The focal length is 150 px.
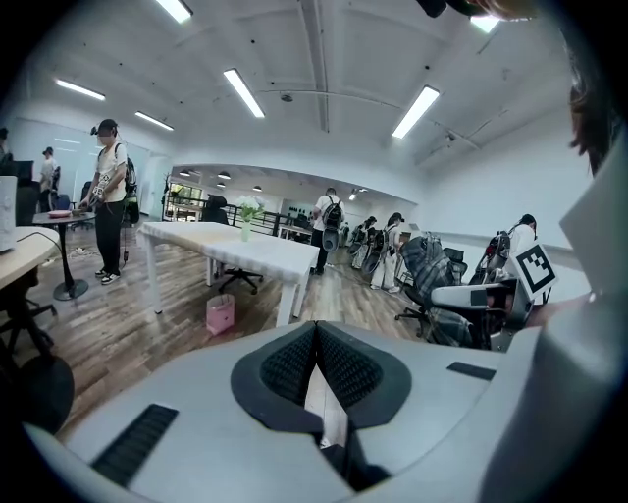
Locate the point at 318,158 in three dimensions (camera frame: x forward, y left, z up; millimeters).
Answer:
(3829, -88, 2633)

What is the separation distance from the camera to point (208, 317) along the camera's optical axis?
41.45 inches

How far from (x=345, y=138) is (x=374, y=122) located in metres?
0.965

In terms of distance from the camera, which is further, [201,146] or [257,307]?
[201,146]

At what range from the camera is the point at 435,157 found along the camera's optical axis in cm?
299.1

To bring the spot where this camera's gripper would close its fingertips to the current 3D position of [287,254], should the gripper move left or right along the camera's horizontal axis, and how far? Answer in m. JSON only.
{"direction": "left", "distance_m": 0.194}

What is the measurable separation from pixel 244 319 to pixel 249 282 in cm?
64.0

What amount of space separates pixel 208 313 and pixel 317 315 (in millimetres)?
1200

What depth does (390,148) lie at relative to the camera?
359.0cm

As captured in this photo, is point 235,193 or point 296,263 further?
point 235,193

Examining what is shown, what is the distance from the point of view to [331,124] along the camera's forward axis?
3398mm

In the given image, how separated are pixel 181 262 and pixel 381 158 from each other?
5387 mm

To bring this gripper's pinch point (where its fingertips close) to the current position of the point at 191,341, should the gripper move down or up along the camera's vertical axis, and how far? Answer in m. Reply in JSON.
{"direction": "down", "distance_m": 0.698}

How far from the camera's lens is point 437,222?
10.360 ft

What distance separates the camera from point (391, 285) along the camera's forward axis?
3.243 m

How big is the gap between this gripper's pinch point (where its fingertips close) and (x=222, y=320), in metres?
1.405

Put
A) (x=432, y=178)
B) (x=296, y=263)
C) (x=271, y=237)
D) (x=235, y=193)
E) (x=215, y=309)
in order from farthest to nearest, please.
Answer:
1. (x=235, y=193)
2. (x=432, y=178)
3. (x=271, y=237)
4. (x=215, y=309)
5. (x=296, y=263)

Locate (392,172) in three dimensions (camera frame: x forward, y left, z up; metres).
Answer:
(3.741, -2.259, 2.291)

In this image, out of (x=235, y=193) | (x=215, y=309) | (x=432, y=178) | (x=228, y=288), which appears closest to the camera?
(x=215, y=309)

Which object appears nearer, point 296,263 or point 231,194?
point 296,263

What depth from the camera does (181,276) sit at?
1.717m

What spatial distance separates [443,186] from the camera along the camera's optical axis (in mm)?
3026

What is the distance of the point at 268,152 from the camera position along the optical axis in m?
3.867

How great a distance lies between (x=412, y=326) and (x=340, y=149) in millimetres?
4535

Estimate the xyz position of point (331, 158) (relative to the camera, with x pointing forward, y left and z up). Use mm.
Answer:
(3805, -450, 2624)

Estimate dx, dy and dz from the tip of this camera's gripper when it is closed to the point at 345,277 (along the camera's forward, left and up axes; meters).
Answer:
(3.559, -0.764, -0.616)

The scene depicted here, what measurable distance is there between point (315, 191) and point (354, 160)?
7.569 ft
